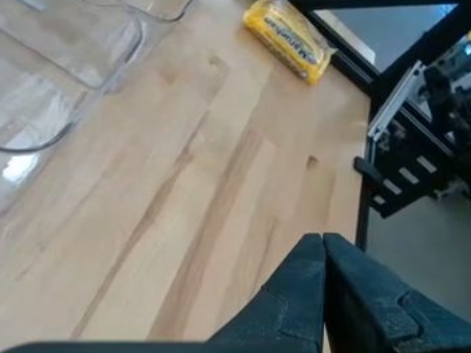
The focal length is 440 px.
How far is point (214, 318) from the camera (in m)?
0.357
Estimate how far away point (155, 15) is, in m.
0.513
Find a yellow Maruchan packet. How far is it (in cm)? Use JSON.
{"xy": [276, 22], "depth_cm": 62.8}
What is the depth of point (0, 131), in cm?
32.4
